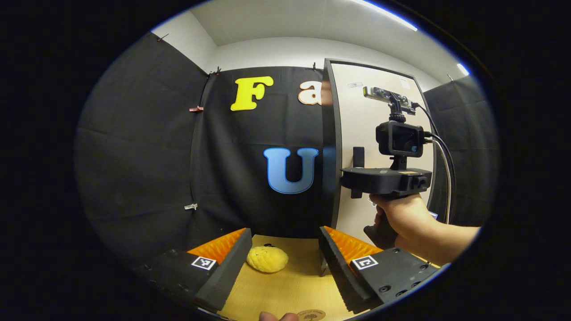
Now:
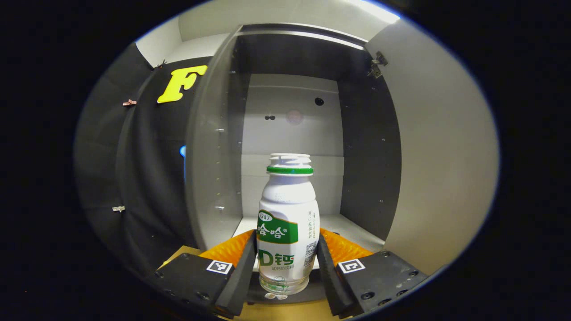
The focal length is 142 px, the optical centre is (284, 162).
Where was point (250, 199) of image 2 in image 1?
hidden
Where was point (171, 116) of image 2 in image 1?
[251, 123]
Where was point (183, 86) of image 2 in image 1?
[254, 96]
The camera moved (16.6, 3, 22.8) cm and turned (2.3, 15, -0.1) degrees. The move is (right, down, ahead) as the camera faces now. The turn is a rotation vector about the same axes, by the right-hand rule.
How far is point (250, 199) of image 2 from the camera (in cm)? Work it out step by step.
Same point in image 1: hidden, so can't triangulate
Estimated depth ≈ 45.2 cm
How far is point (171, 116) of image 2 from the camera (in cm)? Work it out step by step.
Same point in image 1: (251, 123)
Lens distortion: too large to triangulate
Estimated depth ≈ 52.7 cm
